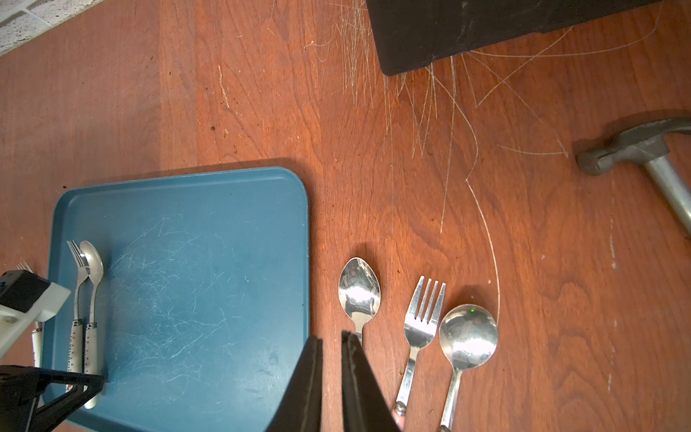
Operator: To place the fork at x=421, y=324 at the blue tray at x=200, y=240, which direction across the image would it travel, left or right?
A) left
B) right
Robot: A
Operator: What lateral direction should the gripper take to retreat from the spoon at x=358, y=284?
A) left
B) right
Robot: A
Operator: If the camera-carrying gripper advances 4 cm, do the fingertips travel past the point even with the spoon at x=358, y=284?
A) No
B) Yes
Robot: A
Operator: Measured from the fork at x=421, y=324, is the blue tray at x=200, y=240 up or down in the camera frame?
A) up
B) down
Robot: A
